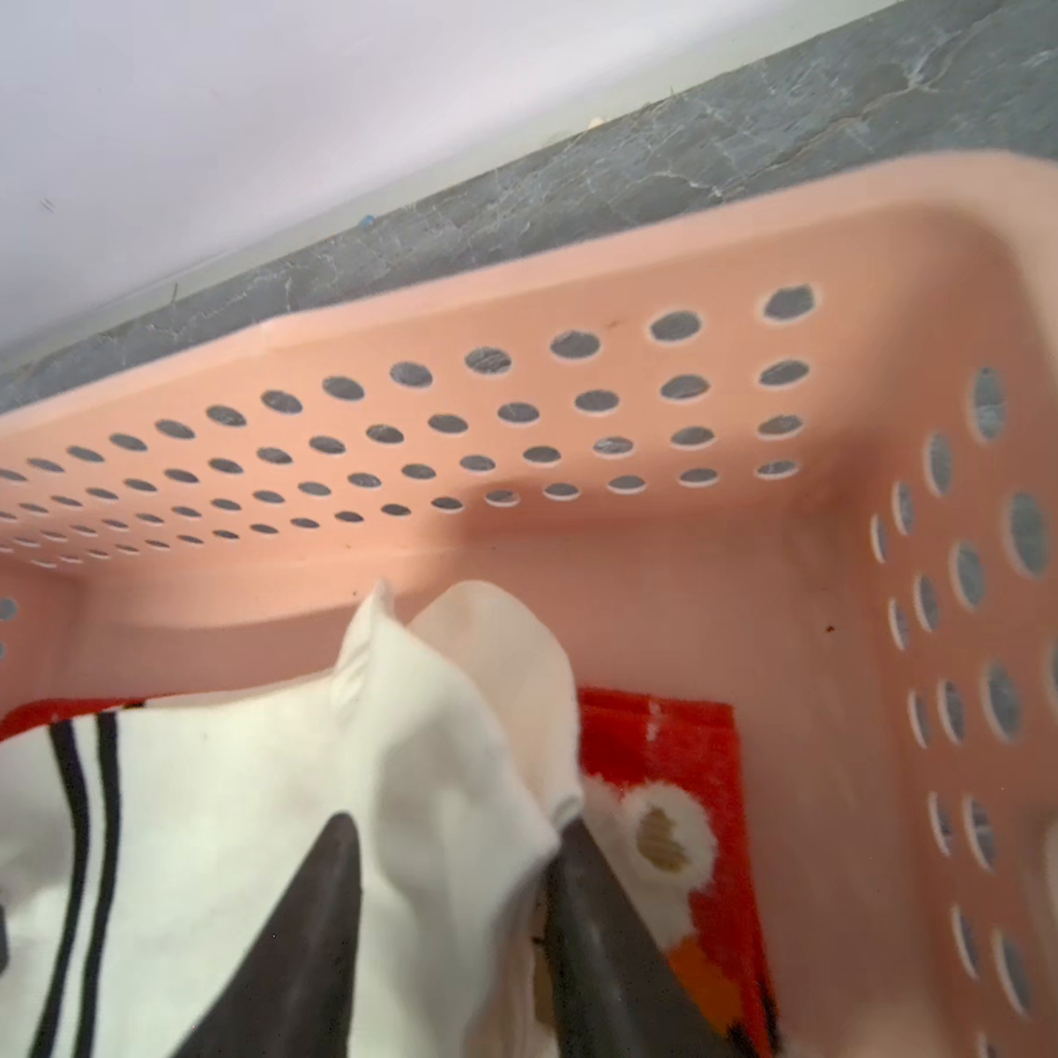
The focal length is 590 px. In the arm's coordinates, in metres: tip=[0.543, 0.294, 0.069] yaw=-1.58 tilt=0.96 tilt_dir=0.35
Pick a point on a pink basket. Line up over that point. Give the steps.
Pink basket: at (845, 446)
Going straight down, the gripper lands at: (537, 837)
Offset right in the image: about 0.070 m
Offset up in the image: about 0.064 m
Image right, in the arm's axes = (cos(yaw), sin(yaw)) = (cos(-1.58), sin(-1.58)) = (-0.009, -1.000)
Image up, in the arm's axes = (-sin(yaw), cos(yaw)) = (1.000, -0.009)
Move = offset right * image right + offset up * image up = 0.070 * (-0.009, -1.000) + 0.064 * (1.000, -0.009) = (0.063, -0.071) m
Goal = tip + move = (0.543, 0.294) + (0.063, -0.071) = (0.606, 0.223) m
Distance to move = sqrt(0.063^2 + (-0.071)^2) = 0.095 m
Already lined up (within 0.02 m)? 0.095 >= 0.02, so no
